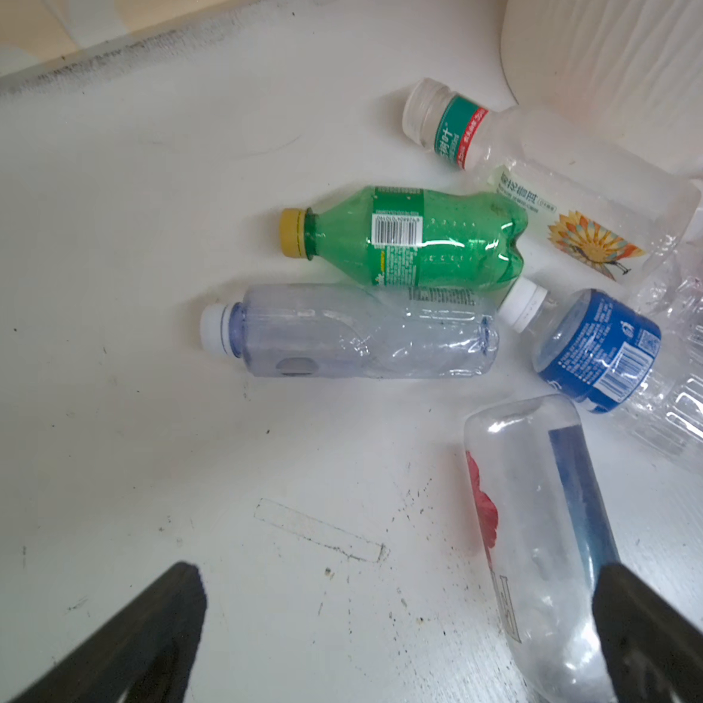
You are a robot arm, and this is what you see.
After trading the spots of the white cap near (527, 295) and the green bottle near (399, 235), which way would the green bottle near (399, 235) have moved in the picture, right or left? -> Right.
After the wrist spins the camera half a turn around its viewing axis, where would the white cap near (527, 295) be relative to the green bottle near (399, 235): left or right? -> Left.
